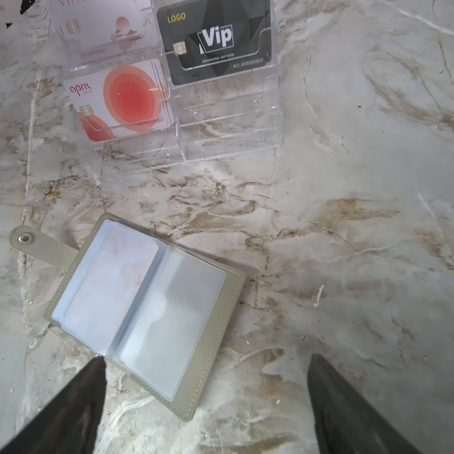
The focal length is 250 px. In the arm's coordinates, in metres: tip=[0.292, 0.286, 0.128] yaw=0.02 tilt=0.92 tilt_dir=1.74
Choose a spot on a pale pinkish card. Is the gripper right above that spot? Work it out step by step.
Pale pinkish card: at (112, 290)
Going straight down, the gripper lands at: (236, 363)
Gap right in the image ≈ -0.104 m
Gap up in the image ≈ 0.052 m
Image right, in the arm's axes = (cos(yaw), sin(yaw)) = (cos(0.02), sin(0.02)) = (1.000, 0.020)
Image up, in the arm's axes = (-sin(yaw), cos(yaw)) = (-0.020, 1.000)
Move = gap right × image right + gap up × image up = -0.104 × (1.000, 0.020) + 0.052 × (-0.020, 1.000) = (-0.105, 0.050) m
New position = tip + move = (0.292, 0.286) + (-0.105, 0.050) = (0.187, 0.336) m
Length of the move = √((-0.105)² + 0.050²) = 0.116 m
Lined up (within 0.02 m)? 0.116 ≥ 0.02, so no
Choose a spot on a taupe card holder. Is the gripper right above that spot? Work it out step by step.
Taupe card holder: at (200, 380)
Going straight down, the gripper lands at: (236, 363)
Gap right in the image ≈ -0.024 m
Gap up in the image ≈ -0.010 m
Image right, in the arm's axes = (cos(yaw), sin(yaw)) = (cos(0.02), sin(0.02)) = (1.000, 0.020)
Image up, in the arm's axes = (-sin(yaw), cos(yaw)) = (-0.020, 1.000)
Move = gap right × image right + gap up × image up = -0.024 × (1.000, 0.020) + (-0.010) × (-0.020, 1.000) = (-0.024, -0.010) m
New position = tip + move = (0.292, 0.286) + (-0.024, -0.010) = (0.268, 0.276) m
Length of the move = √((-0.024)² + (-0.010)²) = 0.026 m
Lined up (within 0.02 m)? 0.026 ≥ 0.02, so no
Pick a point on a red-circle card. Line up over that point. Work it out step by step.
Red-circle card: at (120, 100)
Going straight down, the gripper lands at: (236, 363)
Gap right in the image ≈ -0.094 m
Gap up in the image ≈ 0.207 m
Image right, in the arm's axes = (cos(yaw), sin(yaw)) = (cos(0.02), sin(0.02)) = (1.000, 0.020)
Image up, in the arm's axes = (-sin(yaw), cos(yaw)) = (-0.020, 1.000)
Move = gap right × image right + gap up × image up = -0.094 × (1.000, 0.020) + 0.207 × (-0.020, 1.000) = (-0.098, 0.205) m
New position = tip + move = (0.292, 0.286) + (-0.098, 0.205) = (0.194, 0.491) m
Length of the move = √((-0.098)² + 0.205²) = 0.227 m
Lined up to begin with (within 0.02 m)? 0.227 ≥ 0.02, so no
